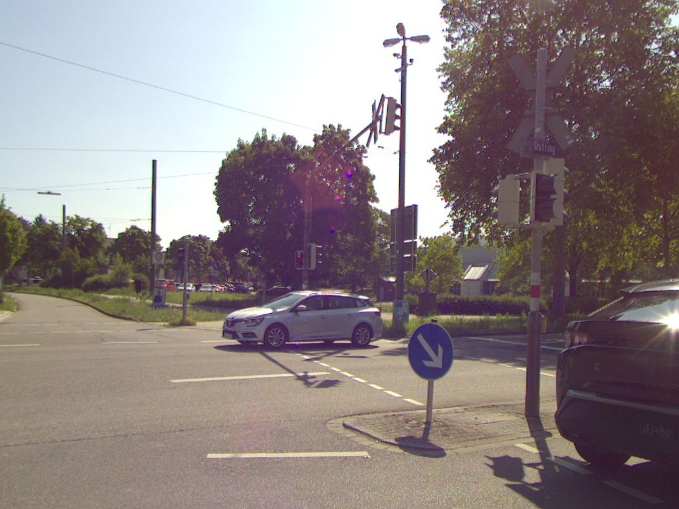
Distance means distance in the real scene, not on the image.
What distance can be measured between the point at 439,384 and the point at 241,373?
3.17 metres

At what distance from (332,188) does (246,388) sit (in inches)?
1614

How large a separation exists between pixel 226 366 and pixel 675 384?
7.92 meters

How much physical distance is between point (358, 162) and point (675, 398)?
137ft

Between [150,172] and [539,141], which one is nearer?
[539,141]

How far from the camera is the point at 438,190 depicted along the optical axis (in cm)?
3165

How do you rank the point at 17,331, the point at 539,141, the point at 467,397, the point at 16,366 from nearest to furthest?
the point at 539,141, the point at 467,397, the point at 16,366, the point at 17,331

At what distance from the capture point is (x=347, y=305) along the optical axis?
16.3 metres

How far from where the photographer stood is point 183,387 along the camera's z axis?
8022mm

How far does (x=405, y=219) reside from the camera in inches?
973

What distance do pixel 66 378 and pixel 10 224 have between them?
34.5 m

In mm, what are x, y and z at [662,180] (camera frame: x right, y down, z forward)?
(14078, -3075, 27137)

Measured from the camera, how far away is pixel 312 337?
1717 cm

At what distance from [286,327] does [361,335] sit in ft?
7.91

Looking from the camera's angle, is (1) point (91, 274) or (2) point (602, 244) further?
(1) point (91, 274)

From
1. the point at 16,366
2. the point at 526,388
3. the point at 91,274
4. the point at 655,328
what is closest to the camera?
the point at 655,328

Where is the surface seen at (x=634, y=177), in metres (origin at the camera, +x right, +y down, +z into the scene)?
(13.16, -3.27, 27.79)

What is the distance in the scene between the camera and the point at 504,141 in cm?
784

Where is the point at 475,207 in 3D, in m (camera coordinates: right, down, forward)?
(6.61, -2.17, 29.77)

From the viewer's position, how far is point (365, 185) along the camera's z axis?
44469mm

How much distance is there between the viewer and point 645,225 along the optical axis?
4023 cm

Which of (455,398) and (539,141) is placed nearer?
(539,141)

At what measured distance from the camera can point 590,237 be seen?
35964mm
